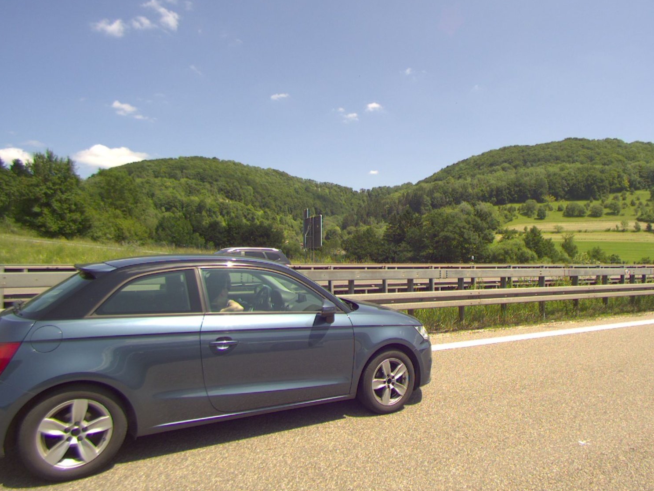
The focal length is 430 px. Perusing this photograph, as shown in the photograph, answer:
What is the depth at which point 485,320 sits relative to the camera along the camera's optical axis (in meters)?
9.23

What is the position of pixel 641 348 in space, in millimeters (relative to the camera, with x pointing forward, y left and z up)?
(6408, -4872, -1527)

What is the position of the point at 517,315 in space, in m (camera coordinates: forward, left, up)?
(9.71, -4.41, -1.55)

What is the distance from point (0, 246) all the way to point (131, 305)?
1034 inches

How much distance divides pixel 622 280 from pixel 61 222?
186 ft

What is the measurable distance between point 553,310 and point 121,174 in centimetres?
6762

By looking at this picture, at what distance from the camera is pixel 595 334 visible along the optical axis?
7418mm

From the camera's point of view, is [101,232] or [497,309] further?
[101,232]

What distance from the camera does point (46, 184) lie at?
53.4 m

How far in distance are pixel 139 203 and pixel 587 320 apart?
219 ft

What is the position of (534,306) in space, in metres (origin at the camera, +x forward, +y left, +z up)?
(10.18, -5.02, -1.43)

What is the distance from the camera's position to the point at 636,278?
551 inches

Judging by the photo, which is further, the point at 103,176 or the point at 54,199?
the point at 103,176

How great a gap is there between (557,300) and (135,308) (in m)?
10.5

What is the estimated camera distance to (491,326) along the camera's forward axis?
27.7ft

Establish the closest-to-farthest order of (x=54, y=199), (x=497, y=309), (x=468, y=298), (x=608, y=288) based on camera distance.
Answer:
1. (x=468, y=298)
2. (x=497, y=309)
3. (x=608, y=288)
4. (x=54, y=199)

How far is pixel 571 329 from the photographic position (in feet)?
26.0

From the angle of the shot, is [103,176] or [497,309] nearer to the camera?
[497,309]

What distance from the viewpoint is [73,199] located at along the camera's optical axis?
5460cm

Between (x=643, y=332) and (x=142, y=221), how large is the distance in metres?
67.2

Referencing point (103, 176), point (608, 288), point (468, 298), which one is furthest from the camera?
point (103, 176)

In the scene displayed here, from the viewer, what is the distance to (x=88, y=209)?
5756 cm

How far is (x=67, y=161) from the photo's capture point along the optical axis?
5465 centimetres
